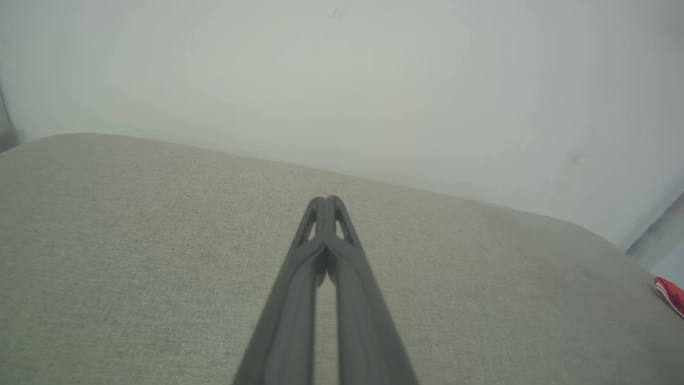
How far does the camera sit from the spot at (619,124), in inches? About 27.2 in
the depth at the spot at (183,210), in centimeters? About 28.6 cm
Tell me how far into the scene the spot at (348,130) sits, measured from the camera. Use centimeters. About 62.4 cm
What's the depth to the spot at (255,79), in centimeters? About 54.7 cm
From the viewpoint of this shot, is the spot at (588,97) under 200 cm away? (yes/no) Yes
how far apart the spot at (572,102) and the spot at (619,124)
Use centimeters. About 18.9 cm
